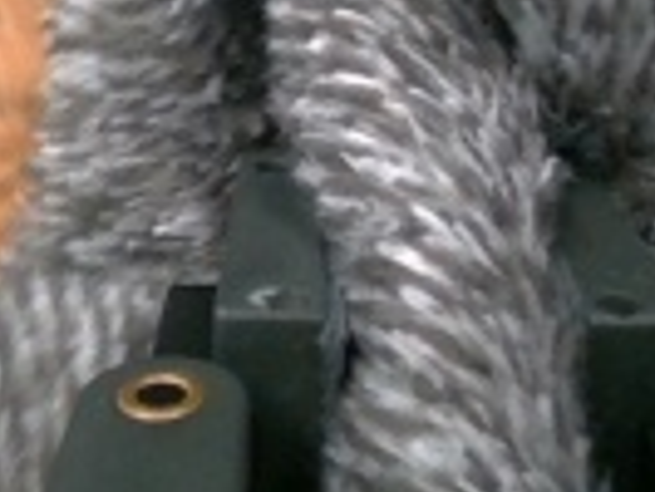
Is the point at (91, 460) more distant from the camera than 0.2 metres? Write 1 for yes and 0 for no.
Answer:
0
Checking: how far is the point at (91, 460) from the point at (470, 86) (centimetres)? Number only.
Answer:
4.1
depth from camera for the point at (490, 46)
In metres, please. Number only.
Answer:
0.088
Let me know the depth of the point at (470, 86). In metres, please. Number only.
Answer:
0.085
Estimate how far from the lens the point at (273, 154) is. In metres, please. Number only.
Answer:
0.095
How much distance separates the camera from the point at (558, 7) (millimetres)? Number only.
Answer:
88
